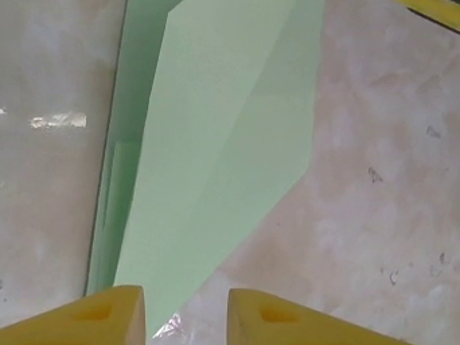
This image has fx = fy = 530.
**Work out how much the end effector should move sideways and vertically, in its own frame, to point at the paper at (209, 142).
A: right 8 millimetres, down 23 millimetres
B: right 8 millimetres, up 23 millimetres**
A: right 8 millimetres, down 23 millimetres

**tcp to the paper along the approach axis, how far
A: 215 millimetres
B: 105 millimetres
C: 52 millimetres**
B: 105 millimetres

